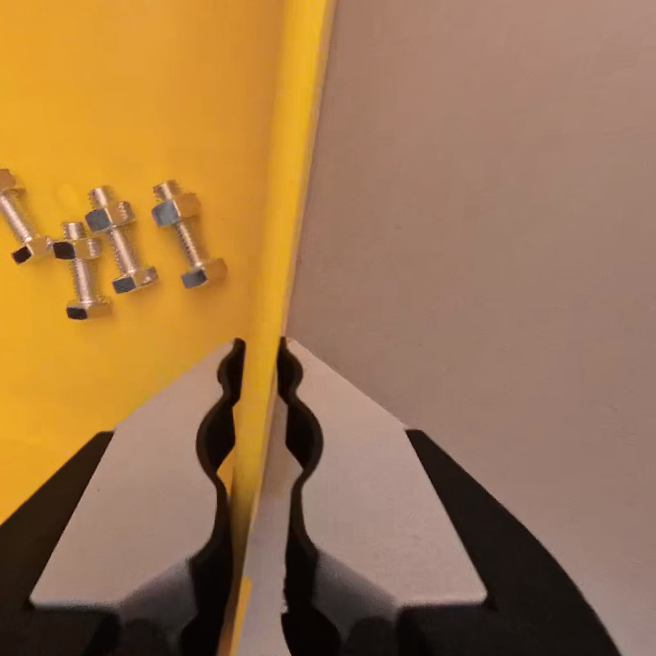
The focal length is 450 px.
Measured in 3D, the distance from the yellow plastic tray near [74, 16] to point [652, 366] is 0.232 m.
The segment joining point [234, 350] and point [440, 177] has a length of 0.090 m.
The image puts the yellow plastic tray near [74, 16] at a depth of 0.159 m.
